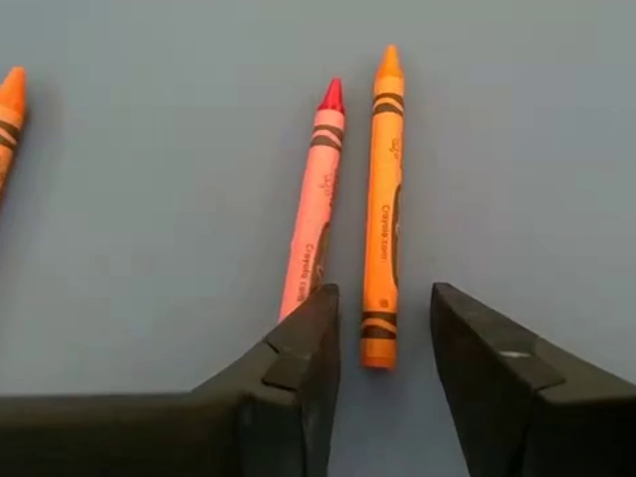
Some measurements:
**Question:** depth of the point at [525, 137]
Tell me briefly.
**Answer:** Somewhere near 11.8 centimeters.

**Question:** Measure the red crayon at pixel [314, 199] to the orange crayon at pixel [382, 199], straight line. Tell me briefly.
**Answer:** Roughly 1.7 centimeters in a straight line.

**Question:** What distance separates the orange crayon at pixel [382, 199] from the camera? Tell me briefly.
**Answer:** The camera is 10.7 centimeters from the orange crayon at pixel [382, 199].

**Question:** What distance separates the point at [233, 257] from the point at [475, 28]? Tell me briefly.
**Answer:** Just about 9.8 centimeters.

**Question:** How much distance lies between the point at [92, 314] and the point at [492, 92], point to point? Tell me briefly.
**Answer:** About 12.2 centimeters apart.

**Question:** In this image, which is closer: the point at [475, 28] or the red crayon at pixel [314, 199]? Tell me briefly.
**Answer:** Going with the red crayon at pixel [314, 199].

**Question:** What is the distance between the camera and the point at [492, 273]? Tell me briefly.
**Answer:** Around 10.8 centimeters.

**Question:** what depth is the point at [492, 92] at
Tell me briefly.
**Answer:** Estimated at 12.2 centimeters.

